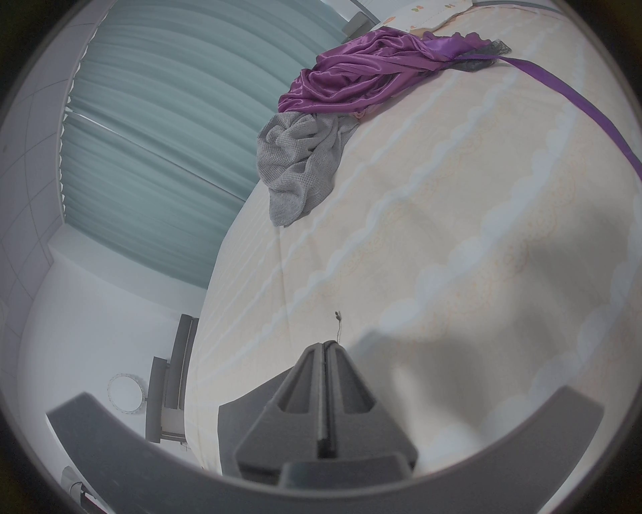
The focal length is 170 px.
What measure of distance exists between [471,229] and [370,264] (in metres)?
0.073

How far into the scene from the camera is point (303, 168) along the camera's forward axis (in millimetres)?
229

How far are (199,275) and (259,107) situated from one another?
2.144m

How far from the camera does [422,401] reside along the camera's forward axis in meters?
0.065

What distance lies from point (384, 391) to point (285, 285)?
0.537 feet

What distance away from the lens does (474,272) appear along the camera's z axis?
7.2 centimetres

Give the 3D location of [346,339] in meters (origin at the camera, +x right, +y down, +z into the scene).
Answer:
(0.019, 0.060, 0.118)

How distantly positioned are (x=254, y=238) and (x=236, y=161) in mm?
1211

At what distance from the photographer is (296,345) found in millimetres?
155

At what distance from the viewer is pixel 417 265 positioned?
0.326 feet

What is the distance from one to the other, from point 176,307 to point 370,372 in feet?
8.894

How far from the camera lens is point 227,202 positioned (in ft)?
4.851

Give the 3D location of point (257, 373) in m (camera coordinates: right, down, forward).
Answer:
(-0.079, 0.147, 0.186)

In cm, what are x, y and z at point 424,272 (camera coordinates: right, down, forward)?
(6.2, 0.9, 9.4)

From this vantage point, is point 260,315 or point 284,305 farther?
point 260,315

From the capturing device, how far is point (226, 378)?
10.13 inches

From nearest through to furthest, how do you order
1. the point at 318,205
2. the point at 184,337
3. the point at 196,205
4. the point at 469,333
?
the point at 469,333, the point at 318,205, the point at 196,205, the point at 184,337

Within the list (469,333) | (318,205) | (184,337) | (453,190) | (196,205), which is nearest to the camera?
(469,333)

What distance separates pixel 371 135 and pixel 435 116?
0.094 metres

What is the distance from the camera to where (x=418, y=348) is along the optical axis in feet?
0.261

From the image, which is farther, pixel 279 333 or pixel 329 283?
pixel 279 333

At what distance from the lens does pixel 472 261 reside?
0.074m

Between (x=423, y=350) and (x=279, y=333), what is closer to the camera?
(x=423, y=350)
